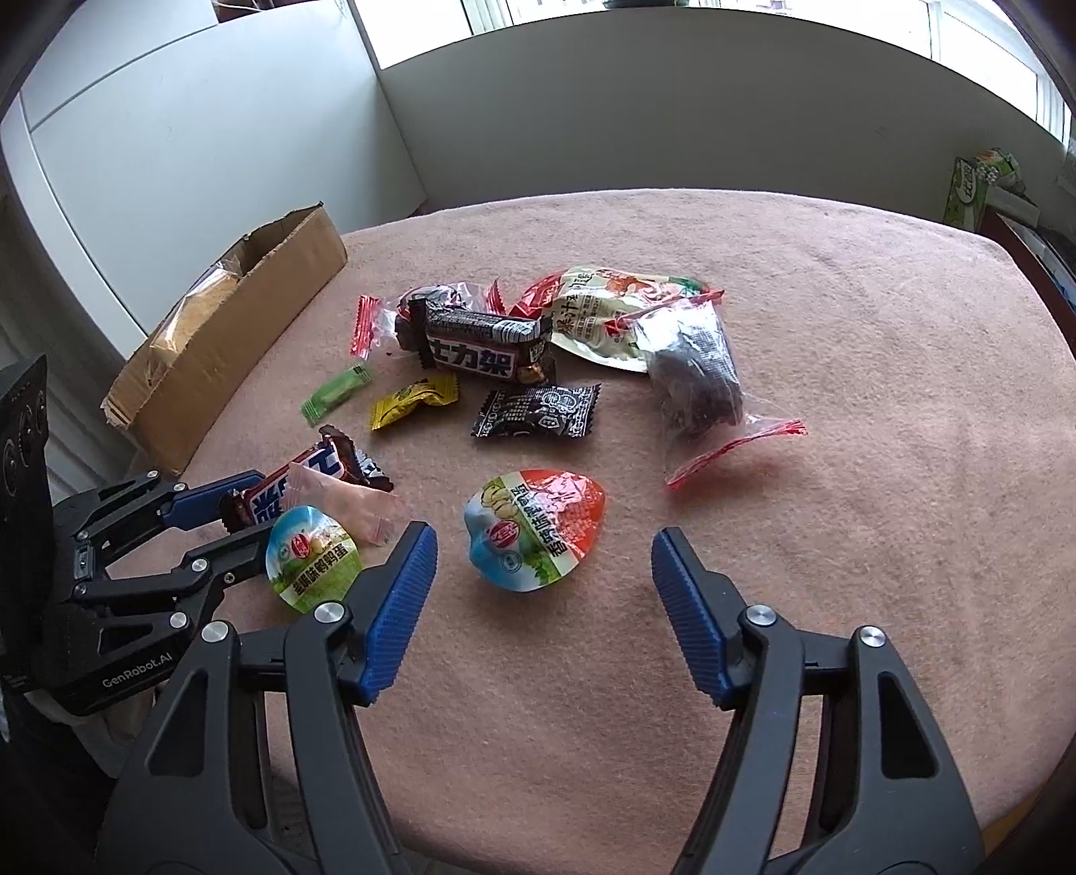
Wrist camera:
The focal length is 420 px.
the red-and-blue egg pack grasp width - 4.2 centimetres
nearest to cam (the pouch|the red-and-blue egg pack) - The red-and-blue egg pack
the bag/the black sachet farther from lens - The black sachet
